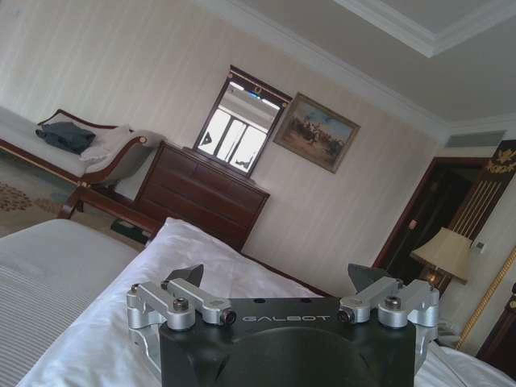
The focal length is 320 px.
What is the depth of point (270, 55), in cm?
342.1
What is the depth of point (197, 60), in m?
3.378
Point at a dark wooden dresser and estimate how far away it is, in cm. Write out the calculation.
Location: (201, 195)
Edges: (148, 172), (253, 225)
Size in pixels = √((253 - 148)² + (225 - 172)²) = 118 px
Real size ≈ 113.5 cm
Depth = focal length · real size / size in pixels = 320 · 113.5 / 118 = 307.8 cm
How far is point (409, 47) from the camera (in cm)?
255.4
